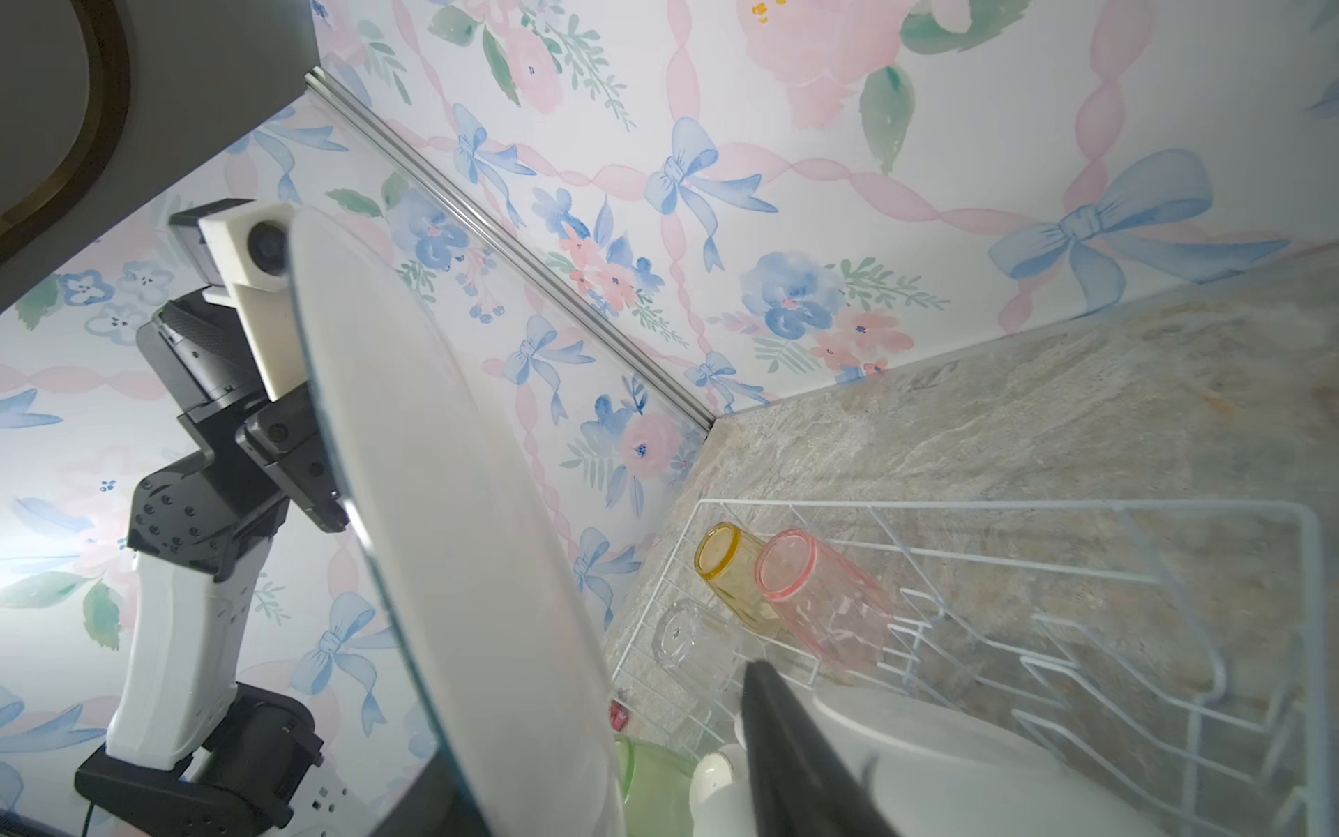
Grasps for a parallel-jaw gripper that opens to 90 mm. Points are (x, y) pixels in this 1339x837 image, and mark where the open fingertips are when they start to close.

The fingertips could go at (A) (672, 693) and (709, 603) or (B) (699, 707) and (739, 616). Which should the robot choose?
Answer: A

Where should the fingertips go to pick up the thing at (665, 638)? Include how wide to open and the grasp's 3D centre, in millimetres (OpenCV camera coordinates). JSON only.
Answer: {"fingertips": [[669, 685], [711, 600]], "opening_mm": 88, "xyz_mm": [59, 217, 484]}

